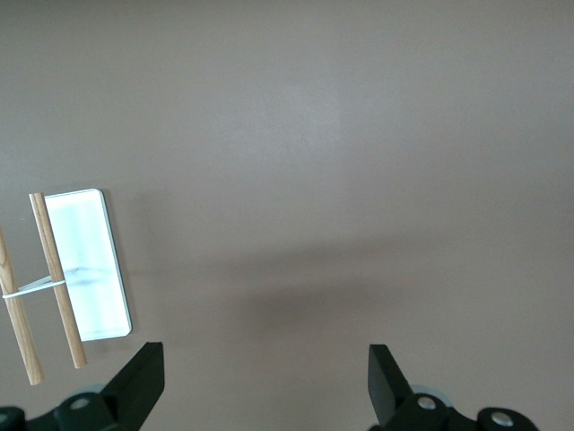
Which one is more in the foreground, the spot at pixel x=193, y=386 or the spot at pixel x=230, y=41? the spot at pixel x=230, y=41
Camera distance of the spot at pixel x=346, y=313? 55.1 cm
If I'm looking through this camera, how far away is the spot at pixel x=82, y=62? 51.5 cm
Estimate the distance that separates the spot at pixel x=193, y=386 and the spot at pixel x=117, y=316. 17.1 cm
Compute the depth of the spot at pixel x=378, y=127 in camera coordinates. 51.0 cm
Could you estimate how far the spot at pixel x=117, y=316 is from the camera? 56.3 cm
